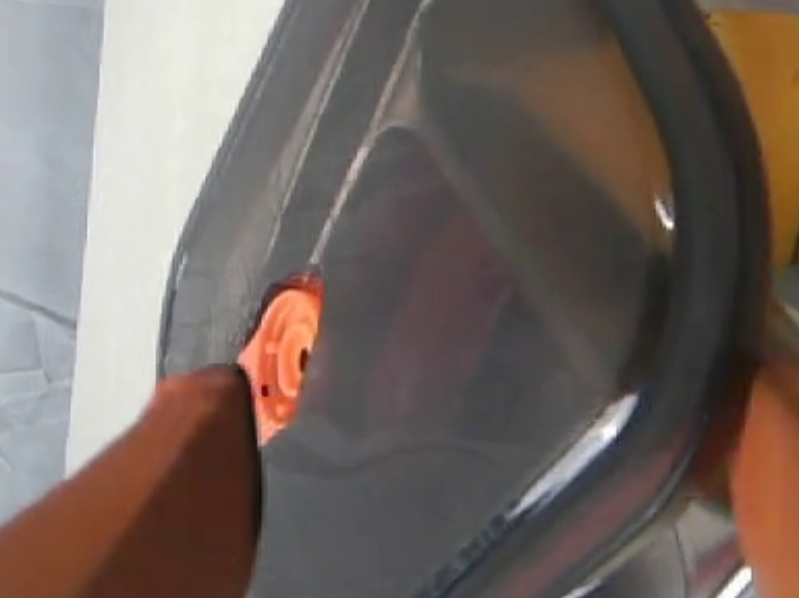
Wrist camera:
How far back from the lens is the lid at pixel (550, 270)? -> 0.142 metres
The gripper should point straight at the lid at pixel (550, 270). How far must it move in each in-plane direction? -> right 0.008 metres and up 0.008 metres
